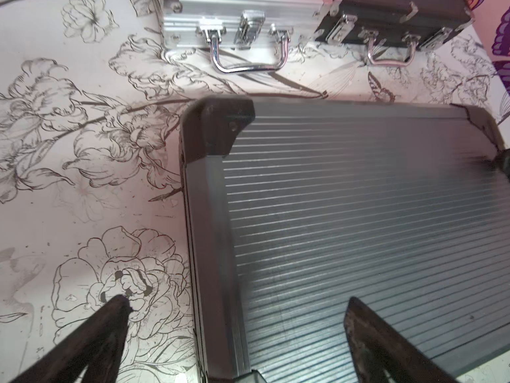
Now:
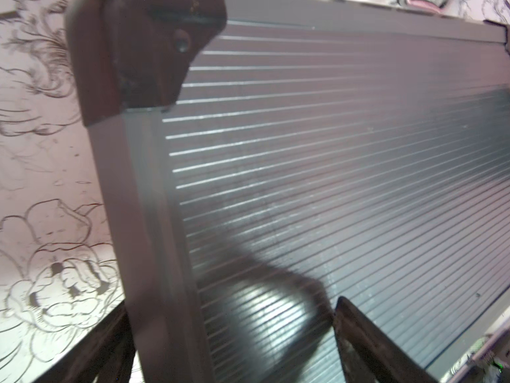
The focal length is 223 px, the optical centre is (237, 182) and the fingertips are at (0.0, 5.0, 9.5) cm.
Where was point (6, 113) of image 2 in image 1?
[95, 174]
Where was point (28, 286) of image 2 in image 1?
[100, 286]
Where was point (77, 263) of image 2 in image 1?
[131, 271]
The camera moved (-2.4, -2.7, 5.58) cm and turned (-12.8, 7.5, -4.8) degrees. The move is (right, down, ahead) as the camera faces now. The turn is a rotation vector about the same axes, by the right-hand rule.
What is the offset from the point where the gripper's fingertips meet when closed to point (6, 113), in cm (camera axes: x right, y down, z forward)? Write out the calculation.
In image 1: (95, 174)
Lens distortion: small
With the camera's turn undone = (95, 174) rotated by (12.8, -7.5, 4.8) degrees = (46, 104)
Shift in x = 46 - 6 = 40 px
Pixels from centre = 46 - 237 = -191 px
Depth = (focal length * move right - pixels from centre * move ahead) / shift = (223 * (-2.4) - (-191) * 5.58) / 40 = (-535.2 - (-1065.78)) / 40 = 530.58 / 40 = 13.3 cm
Right of the camera: about -13.8 cm
Down from the camera: about -3.9 cm
From the fingertips = (right, down, depth) - fingertips = (-13.8, -3.9, 13.3) - (0.0, 5.0, 9.5) = (-13.8, -8.9, 3.8) cm
Between the fingers? no
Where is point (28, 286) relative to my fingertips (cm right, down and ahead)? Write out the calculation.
In image 1: (100, 286)
Lens distortion: small
With the camera's turn undone = (100, 286) rotated by (12.8, -7.5, 4.8) degrees = (62, 224)
Shift in y = 224 - 286 = -62 px
Pixels from centre = 224 - 182 = 42 px
Depth = (focal length * move down - pixels from centre * move ahead) / shift = (223 * (-2.7) - 42 * 5.58) / (-62) = (-602.1 - 234.36) / (-62) = -836.46 / (-62) = 13.5 cm
Right of the camera: about -12.6 cm
Down from the camera: about 5.9 cm
From the fingertips = (right, down, depth) - fingertips = (-12.6, 5.9, 13.5) - (0.0, 5.0, 9.5) = (-12.6, 0.9, 4.0) cm
Between the fingers? no
